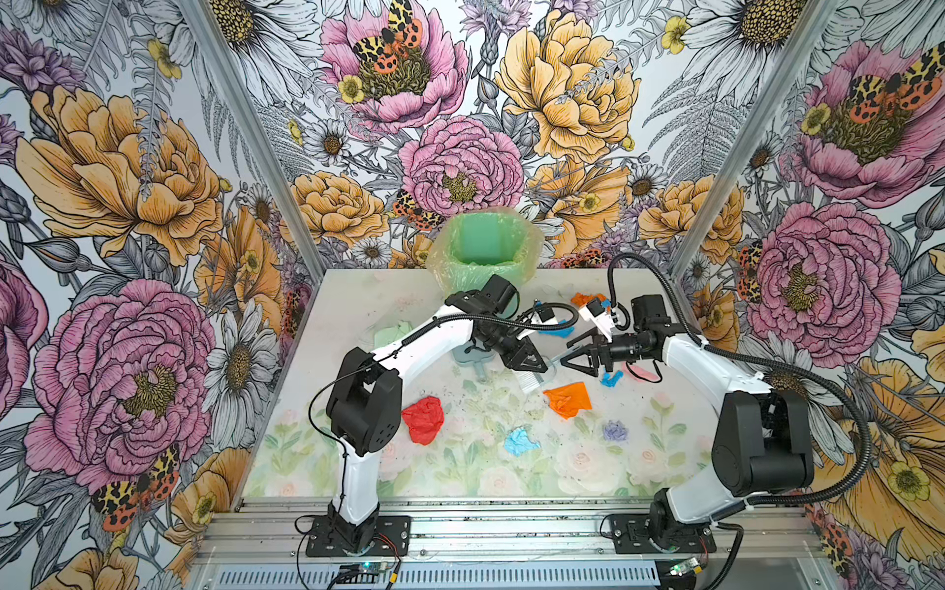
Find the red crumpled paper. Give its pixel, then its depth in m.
(424, 418), 0.887 m
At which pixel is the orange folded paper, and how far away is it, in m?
(567, 400), 0.913 m
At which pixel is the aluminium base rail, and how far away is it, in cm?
(523, 542), 75.6 cm
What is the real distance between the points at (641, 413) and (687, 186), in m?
0.636
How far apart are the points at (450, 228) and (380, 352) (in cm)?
50.6
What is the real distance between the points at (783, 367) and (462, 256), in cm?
75.0
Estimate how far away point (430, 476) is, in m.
0.826
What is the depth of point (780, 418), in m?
0.497
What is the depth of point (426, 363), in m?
0.575
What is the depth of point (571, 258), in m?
1.243
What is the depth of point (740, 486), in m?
0.464
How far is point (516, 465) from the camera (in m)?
0.844
